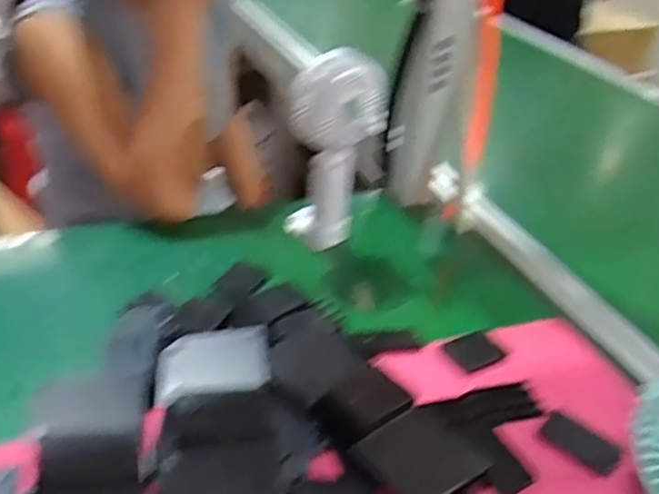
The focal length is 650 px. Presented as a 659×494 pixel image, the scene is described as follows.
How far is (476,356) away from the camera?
0.539 metres

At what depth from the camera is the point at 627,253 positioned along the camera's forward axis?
1623 mm

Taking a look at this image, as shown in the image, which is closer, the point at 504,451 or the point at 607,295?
the point at 504,451

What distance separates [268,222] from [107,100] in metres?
0.223

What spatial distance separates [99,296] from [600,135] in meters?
1.279

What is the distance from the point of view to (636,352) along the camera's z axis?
56.9 centimetres

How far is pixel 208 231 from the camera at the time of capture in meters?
0.695

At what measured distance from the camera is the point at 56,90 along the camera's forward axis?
0.717 metres

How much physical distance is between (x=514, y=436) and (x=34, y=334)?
380 mm

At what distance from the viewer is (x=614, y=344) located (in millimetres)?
583

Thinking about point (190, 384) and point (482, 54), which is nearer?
point (190, 384)

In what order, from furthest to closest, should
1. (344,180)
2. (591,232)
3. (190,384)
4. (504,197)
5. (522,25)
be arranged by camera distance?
(504,197)
(591,232)
(522,25)
(344,180)
(190,384)

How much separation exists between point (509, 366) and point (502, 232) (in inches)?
9.81

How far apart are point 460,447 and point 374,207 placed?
0.371 meters

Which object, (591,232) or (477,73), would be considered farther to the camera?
(591,232)

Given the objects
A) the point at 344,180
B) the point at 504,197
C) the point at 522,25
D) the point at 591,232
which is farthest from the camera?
the point at 504,197

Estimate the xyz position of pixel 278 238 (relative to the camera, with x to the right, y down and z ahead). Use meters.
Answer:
(-0.054, -0.009, 0.695)

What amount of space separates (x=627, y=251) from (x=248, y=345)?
140.4 cm

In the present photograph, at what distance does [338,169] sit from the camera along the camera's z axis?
0.646 metres

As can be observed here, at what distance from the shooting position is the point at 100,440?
40.5 cm

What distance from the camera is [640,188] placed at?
1.471m

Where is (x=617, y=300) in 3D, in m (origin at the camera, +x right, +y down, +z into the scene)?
(0.782, 0.144, 1.726)

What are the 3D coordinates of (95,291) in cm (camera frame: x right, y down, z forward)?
(-20.9, 4.0, 58.8)
